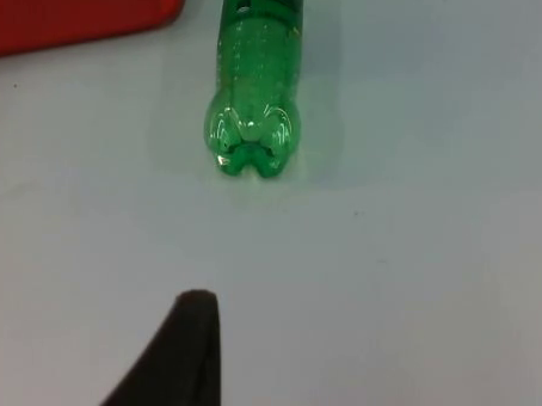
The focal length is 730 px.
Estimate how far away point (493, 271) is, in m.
0.43
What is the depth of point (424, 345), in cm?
40.5
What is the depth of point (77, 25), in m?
0.59
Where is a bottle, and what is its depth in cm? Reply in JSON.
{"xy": [253, 116], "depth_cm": 45.4}
